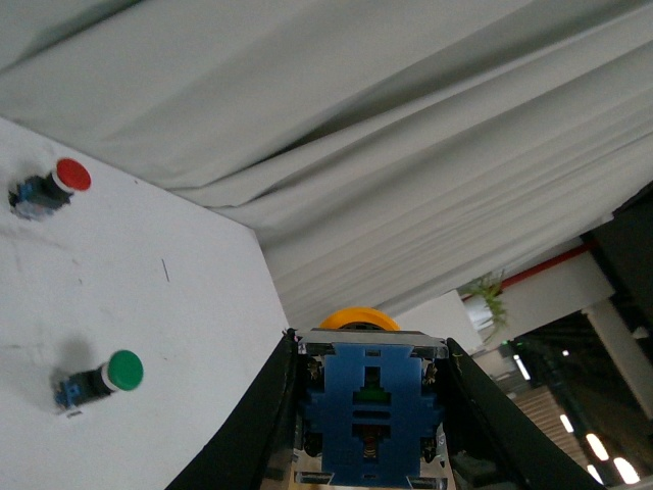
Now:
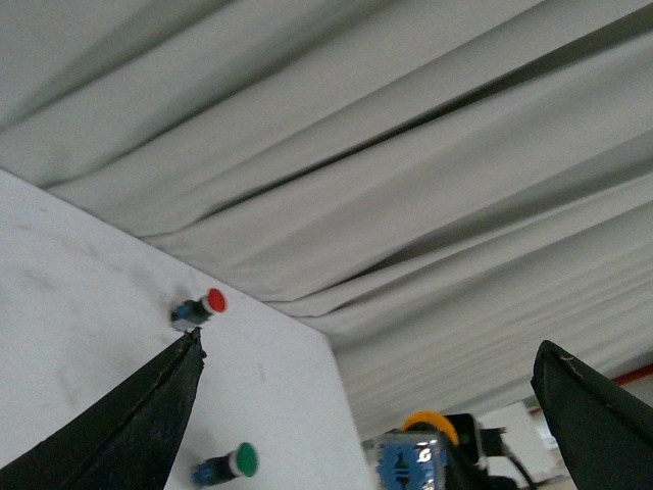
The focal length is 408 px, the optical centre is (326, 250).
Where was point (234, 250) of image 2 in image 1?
[101, 111]
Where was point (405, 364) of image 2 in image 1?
[340, 257]
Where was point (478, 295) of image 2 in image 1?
[417, 178]
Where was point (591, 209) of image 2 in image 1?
[546, 69]
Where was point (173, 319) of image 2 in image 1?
[14, 202]
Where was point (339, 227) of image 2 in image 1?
[244, 80]
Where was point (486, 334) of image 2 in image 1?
[424, 222]
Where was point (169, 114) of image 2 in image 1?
out of view
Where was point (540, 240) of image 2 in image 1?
[487, 108]
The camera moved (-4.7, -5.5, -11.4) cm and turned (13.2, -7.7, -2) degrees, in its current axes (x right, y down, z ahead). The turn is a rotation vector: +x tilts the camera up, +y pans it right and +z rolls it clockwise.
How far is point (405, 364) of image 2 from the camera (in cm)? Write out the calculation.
Match in image 1: (340, 257)
Lens distortion: small
Without the rotation = (340, 257) rotated by (-13.2, 7.7, 2) degrees = (395, 356)
Parallax in x = 395 - 405 = -10 px
Pixels from centre = 395 - 326 = 69 px
Depth = (focal length * move right - pixels from centre * move ahead) / parallax = (408 * (-4.7) - 69 * (-11.4)) / (-10) = (-1917.6 - (-786.6)) / (-10) = -1131 / (-10) = 113.1 cm
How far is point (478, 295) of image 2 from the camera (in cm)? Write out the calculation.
Match in image 1: (417, 178)
Lens distortion: small
Without the rotation = (417, 178) rotated by (-13.2, 7.7, 2) degrees = (476, 276)
Parallax in y = 276 - 295 = -19 px
Pixels from centre = 276 - 250 = 26 px
Depth = (focal length * move down - pixels from centre * move ahead) / parallax = (408 * (-5.5) - 26 * (-11.4)) / (-19) = (-2244 - (-296.4)) / (-19) = -1947.6 / (-19) = 102.5 cm
